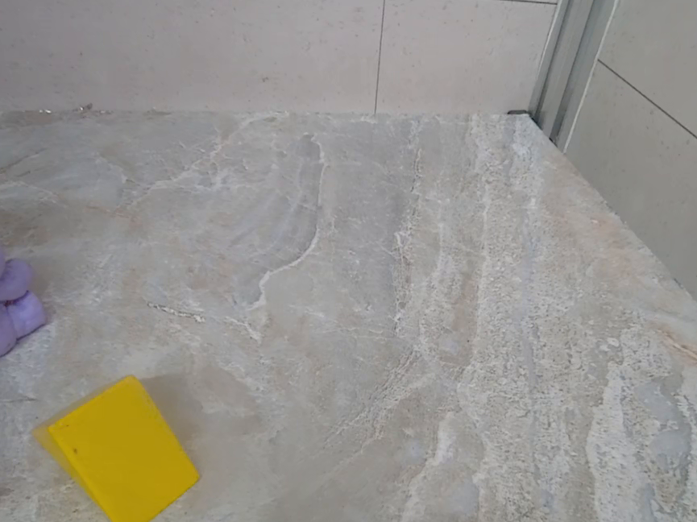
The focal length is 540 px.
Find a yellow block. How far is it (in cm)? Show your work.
Location: (108, 438)
Endpoints: (81, 401), (163, 508)
Span in the image = sqrt((163 - 81)**2 + (508 - 401)**2) = 135 px
Actual span ~ 4.2 cm
Depth = focal length * actual span / span in the image = 540 * 4.2 / 135 = 16.8 cm
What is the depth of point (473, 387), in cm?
24.8
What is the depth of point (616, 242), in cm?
35.1
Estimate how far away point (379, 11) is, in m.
0.40
